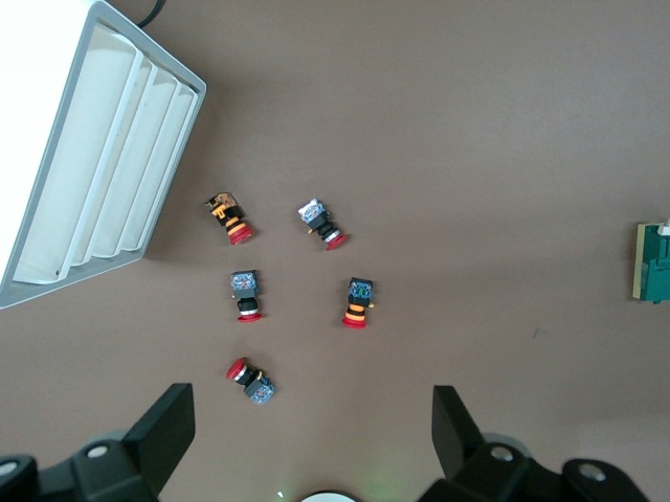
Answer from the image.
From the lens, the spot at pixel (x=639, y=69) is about sixty-one centimetres away.
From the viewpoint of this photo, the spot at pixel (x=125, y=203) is fifty-three centimetres away.
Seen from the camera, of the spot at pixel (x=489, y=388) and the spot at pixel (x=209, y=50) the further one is the spot at pixel (x=489, y=388).
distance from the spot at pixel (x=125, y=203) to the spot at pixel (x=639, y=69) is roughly seventy-seven centimetres
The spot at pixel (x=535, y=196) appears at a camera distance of sixty-four centimetres.
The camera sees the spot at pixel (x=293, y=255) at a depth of sixty-five centimetres.
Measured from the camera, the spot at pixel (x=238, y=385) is sixty-eight centimetres away.
